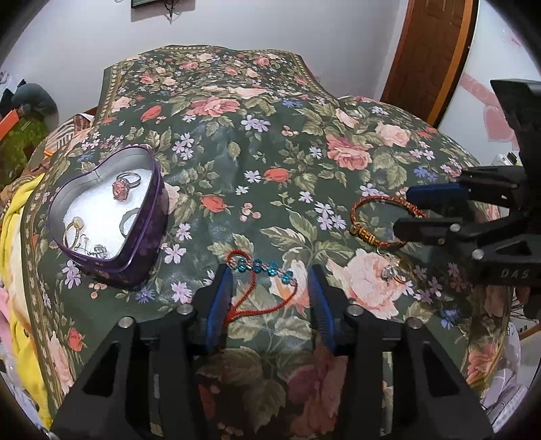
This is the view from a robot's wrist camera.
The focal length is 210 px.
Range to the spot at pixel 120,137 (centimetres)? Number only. 17.9
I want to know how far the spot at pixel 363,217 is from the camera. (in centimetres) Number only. 16.5
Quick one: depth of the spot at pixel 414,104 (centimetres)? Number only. 135.7
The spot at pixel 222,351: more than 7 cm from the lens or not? Yes
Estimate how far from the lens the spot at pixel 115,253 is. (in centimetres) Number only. 8.9
